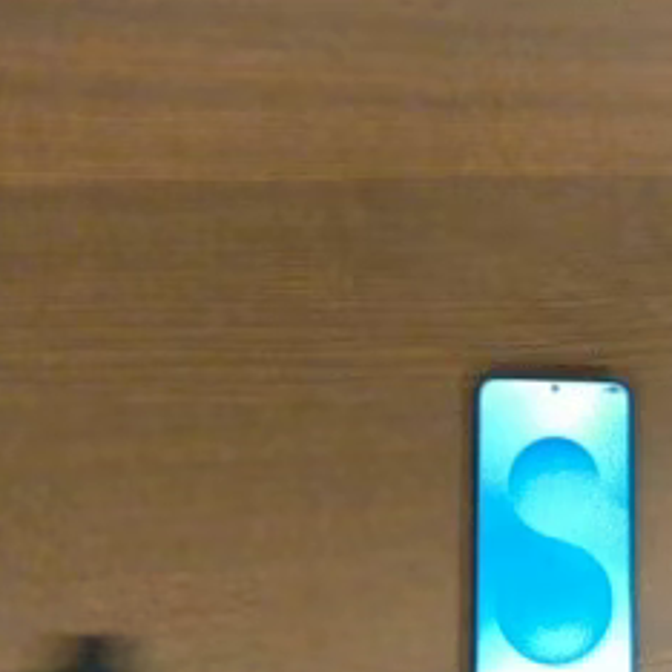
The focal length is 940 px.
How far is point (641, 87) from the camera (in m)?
0.48
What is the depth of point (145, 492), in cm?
40.9
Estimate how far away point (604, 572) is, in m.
0.43
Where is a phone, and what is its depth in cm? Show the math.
Location: (555, 458)
Edge pixels: (475, 552), (633, 552)
Apparent span = 633 − 475 = 158 px
Physical span ≈ 7.4 cm
Distance from the camera = focal length × physical span ÷ apparent span = 940 × 7.4 ÷ 158 = 44.0 cm
